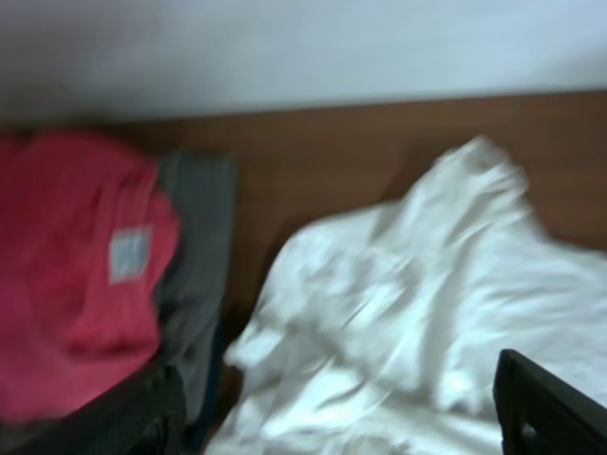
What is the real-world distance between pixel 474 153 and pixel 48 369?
0.403 meters

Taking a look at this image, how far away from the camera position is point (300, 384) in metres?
0.352

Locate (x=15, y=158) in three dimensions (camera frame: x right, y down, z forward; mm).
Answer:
(-242, -58, 369)

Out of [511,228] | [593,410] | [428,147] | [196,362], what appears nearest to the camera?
[593,410]

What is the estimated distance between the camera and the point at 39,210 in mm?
355

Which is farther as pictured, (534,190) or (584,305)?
(534,190)

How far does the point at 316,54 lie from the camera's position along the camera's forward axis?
37.2 cm

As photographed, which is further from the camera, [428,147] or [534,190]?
[428,147]

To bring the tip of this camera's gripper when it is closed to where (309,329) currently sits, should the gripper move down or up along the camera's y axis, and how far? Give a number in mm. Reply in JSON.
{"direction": "down", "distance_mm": 58}

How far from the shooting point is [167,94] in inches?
17.53

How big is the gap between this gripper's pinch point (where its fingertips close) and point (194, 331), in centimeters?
26.6

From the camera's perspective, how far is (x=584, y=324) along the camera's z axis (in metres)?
0.331

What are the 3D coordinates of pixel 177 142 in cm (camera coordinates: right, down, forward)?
(-13.9, -9.5, 47.3)

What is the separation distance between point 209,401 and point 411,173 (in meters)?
0.281

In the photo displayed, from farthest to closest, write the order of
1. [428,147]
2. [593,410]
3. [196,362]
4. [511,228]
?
[428,147] > [511,228] > [196,362] > [593,410]

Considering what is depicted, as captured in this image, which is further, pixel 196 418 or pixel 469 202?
pixel 469 202

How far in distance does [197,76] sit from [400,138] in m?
0.210

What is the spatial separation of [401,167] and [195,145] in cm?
22.7

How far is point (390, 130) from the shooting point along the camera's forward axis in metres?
0.421

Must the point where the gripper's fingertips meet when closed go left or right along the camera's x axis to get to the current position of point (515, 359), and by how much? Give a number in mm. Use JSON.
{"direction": "right", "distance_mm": 36}

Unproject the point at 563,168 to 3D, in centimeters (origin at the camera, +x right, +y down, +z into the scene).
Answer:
(25.0, -5.7, 37.1)

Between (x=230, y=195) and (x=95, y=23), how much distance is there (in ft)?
0.586

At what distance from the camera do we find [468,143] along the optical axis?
0.399m

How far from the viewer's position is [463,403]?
337mm

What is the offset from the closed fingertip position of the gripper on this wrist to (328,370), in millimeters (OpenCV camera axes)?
(14, 91, 262)

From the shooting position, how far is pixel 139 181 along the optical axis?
37.8 centimetres

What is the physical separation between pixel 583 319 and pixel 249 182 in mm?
342
